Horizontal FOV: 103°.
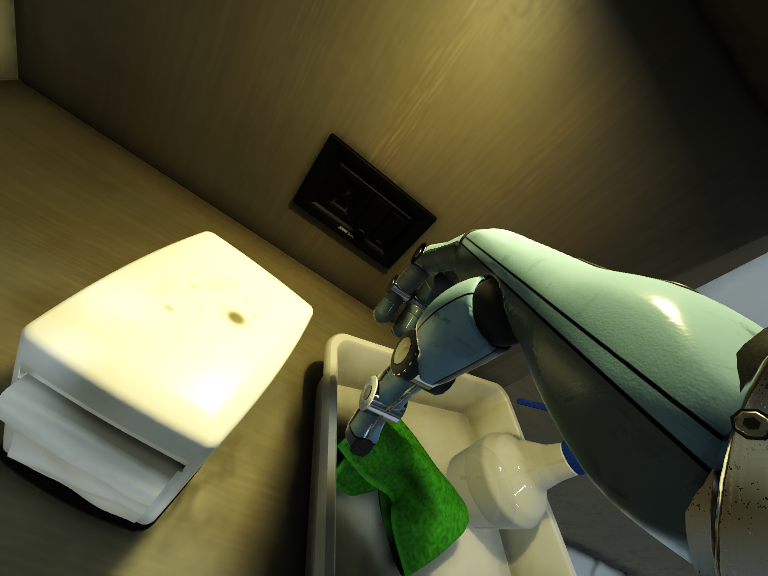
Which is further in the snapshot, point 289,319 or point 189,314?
point 289,319

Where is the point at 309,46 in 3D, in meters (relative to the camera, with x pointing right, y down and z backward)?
(-0.077, -0.251, -0.319)

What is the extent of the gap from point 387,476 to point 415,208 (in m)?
0.313

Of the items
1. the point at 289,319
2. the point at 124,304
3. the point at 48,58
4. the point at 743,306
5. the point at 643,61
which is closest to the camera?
the point at 124,304

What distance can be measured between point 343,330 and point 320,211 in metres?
0.174

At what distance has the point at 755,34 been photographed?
0.242 m

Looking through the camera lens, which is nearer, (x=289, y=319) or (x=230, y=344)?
(x=230, y=344)

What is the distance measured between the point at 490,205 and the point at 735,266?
32.9cm

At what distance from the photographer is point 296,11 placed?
0.303 m

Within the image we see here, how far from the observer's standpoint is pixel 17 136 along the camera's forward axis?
0.333 m

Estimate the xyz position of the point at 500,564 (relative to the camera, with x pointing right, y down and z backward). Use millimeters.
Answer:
(142, 338, -375)

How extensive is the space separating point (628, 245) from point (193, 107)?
0.573 metres

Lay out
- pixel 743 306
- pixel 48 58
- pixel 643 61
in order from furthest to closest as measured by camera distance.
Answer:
1. pixel 743 306
2. pixel 48 58
3. pixel 643 61

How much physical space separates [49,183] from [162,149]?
12.5 centimetres

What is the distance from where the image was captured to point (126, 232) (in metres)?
0.343

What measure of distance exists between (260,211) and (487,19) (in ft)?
1.135

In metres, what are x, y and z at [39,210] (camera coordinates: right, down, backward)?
(-0.339, -0.076, -0.302)

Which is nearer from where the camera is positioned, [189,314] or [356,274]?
[189,314]

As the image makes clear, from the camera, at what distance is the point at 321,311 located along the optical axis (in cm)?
45.2

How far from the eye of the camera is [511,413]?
1.515 feet

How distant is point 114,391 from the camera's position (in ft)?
0.464

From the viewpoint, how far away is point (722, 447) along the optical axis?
0.042 meters

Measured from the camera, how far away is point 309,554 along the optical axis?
0.256 metres
